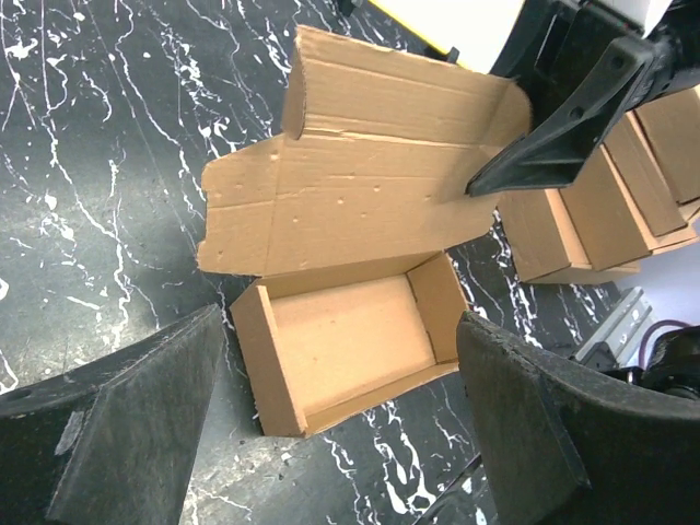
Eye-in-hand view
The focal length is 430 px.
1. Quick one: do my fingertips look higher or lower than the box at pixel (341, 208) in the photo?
lower
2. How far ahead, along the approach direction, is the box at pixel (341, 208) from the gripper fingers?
4.6 inches
